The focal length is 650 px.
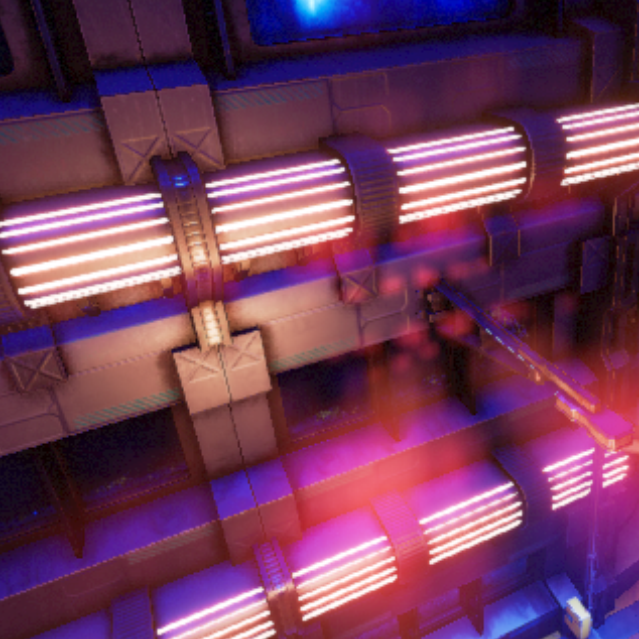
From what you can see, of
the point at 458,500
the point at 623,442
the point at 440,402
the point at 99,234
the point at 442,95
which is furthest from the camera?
the point at 440,402

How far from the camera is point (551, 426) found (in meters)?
9.08

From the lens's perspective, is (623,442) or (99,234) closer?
(623,442)

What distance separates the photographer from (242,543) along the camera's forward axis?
26.1ft

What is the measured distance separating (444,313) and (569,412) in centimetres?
258

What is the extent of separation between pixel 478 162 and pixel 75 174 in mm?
3572

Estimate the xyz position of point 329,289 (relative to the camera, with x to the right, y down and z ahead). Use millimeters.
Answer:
(158, -334, 7020)

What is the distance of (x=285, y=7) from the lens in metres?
6.39

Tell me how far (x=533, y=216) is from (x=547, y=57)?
1.83 meters

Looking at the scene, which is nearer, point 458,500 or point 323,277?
point 323,277

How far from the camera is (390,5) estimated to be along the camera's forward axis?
6.65m

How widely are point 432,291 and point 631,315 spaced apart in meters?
4.41

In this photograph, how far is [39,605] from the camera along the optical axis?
7597 mm

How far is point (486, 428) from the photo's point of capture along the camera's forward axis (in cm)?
867

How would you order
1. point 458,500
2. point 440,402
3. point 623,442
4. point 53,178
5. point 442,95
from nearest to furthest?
point 623,442 < point 53,178 < point 442,95 < point 458,500 < point 440,402

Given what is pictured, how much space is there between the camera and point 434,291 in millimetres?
7315

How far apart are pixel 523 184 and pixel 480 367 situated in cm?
354

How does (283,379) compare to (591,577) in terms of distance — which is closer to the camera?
(283,379)

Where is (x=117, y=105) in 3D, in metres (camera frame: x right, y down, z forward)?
(-1.60, -1.76, 5.58)

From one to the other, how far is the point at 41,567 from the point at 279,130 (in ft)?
17.6

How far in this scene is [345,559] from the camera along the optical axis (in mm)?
7853

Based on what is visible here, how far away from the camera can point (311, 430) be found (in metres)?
8.57

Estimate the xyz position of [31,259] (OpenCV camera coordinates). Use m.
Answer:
(-2.09, -0.46, 5.22)
